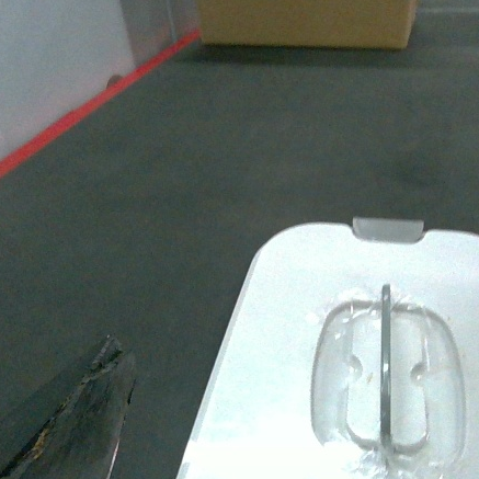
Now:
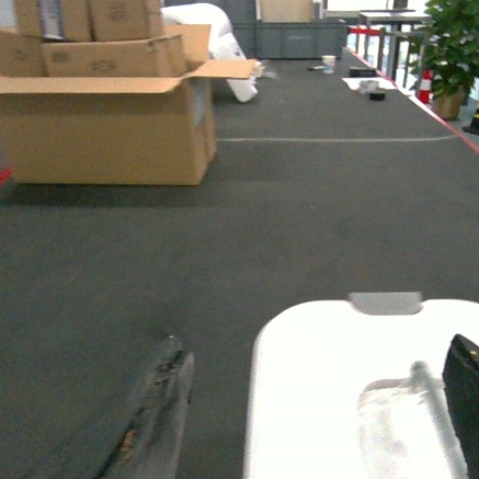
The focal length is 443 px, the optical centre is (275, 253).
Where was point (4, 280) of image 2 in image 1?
[216, 121]
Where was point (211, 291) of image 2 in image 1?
[460, 144]
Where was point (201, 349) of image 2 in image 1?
[472, 197]
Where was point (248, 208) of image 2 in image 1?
[476, 72]
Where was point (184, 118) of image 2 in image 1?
out of view
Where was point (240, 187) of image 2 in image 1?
[457, 54]
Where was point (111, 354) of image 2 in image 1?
[359, 193]
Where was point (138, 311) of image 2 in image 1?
[377, 157]
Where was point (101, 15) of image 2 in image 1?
out of view
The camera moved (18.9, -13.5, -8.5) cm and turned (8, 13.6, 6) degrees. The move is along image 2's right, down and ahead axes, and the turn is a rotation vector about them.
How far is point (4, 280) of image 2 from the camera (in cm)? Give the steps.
Match in image 1: (216, 121)
Lens distortion: small
With the camera's turn undone = (216, 121) rotated by (-8, -13.6, -6) degrees = (96, 193)
Parallax in x = 96 - 4 = 92 px
Pixels from centre = 96 - 275 = -179 px
Depth = (focal length * move right - pixels from centre * move ahead) / parallax = (443 * 18.9 - (-179) * (-8.5)) / 92 = (8372.7 - 1521.5) / 92 = 6851.2 / 92 = 74.5 cm
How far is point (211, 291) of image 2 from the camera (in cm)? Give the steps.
Match in image 1: (460, 144)
Lens distortion: small
With the camera's turn undone = (460, 144) rotated by (-8, -13.6, -6) degrees = (335, 201)
Parallax in x = 335 - 211 = 124 px
Pixels from centre = 335 - 275 = 60 px
Depth = (focal length * move right - pixels from centre * move ahead) / parallax = (443 * 18.9 - 60 * (-8.5)) / 124 = (8372.7 - (-510)) / 124 = 8882.7 / 124 = 71.6 cm
